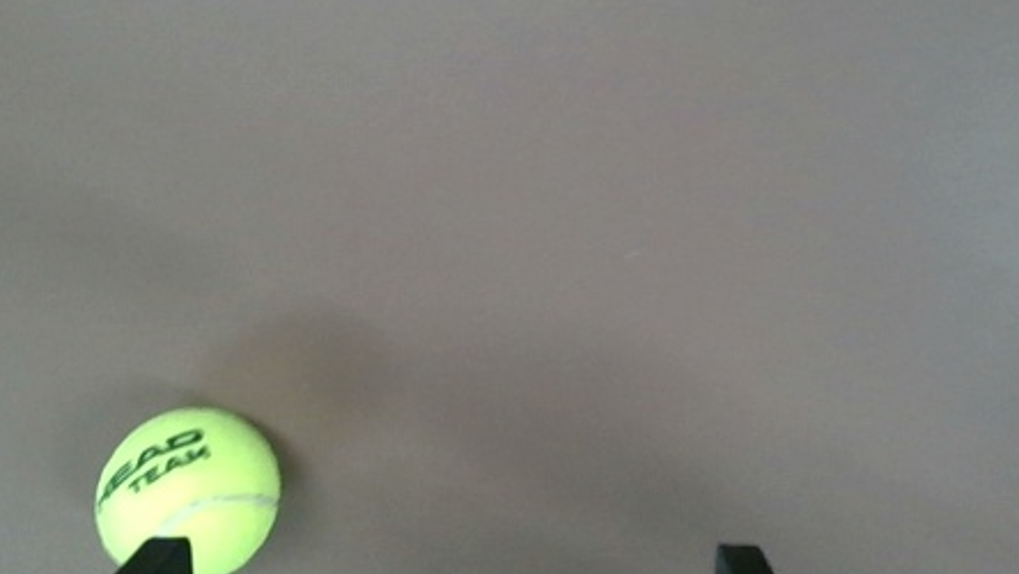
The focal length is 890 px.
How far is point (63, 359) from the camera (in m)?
0.365
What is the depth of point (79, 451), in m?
0.371
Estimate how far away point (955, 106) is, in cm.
35.2
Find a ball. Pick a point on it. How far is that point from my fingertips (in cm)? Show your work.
Where the fingertips would meet: pixel (460, 563), depth ≈ 16.4 cm
Ball: pixel (184, 492), depth ≈ 31.4 cm
Forward = object depth - fingertip depth = 31.4 - 16.4 = 15.0 cm
Right of the fingertips ≈ -10.8 cm
Down from the fingertips ≈ 3.0 cm
Straight-line distance = √(forward² + right² + down²) = √(15.0² + (-10.8)² + 3.0²) = 18.7 cm
